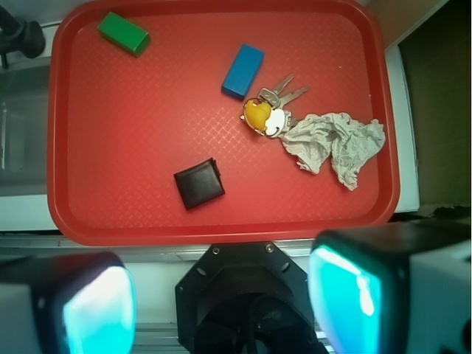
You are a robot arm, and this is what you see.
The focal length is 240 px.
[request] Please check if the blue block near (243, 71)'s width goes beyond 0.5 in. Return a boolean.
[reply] true
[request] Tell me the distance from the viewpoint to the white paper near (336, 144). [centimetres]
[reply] 26.9 cm from the camera.
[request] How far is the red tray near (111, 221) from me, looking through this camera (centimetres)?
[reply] It's roughly 28.1 cm from the lens.
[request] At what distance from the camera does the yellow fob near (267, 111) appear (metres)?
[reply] That's 0.269 m.
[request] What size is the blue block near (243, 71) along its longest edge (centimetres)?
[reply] It's 6.5 cm long.
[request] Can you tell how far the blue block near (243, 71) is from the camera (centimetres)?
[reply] About 28.2 cm from the camera.
